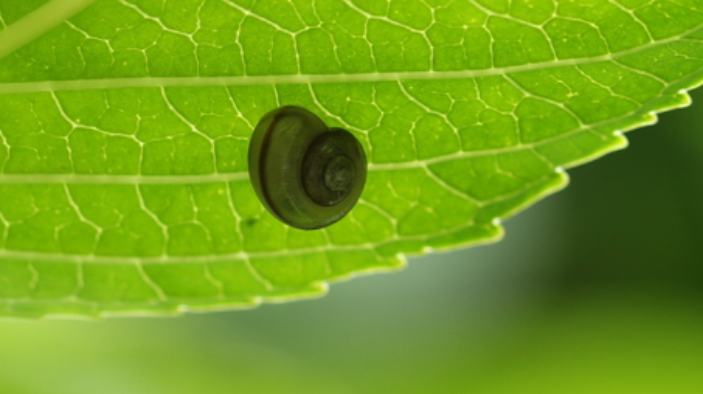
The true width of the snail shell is 1.1 cm.
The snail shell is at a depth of 18.5 cm.
